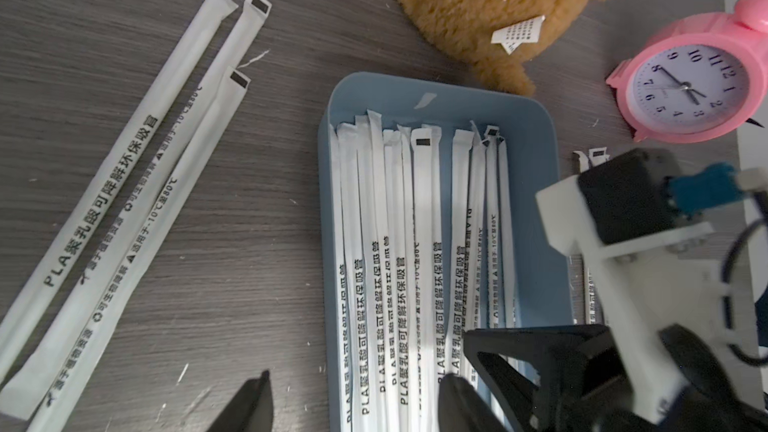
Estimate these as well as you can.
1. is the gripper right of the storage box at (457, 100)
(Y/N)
N.
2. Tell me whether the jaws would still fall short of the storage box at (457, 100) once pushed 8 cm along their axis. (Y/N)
Y.
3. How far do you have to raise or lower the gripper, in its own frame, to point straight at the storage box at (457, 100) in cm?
Looking through the wrist camera, the vertical separation between the gripper's forward line and the storage box at (457, 100) is 4.6 cm up.
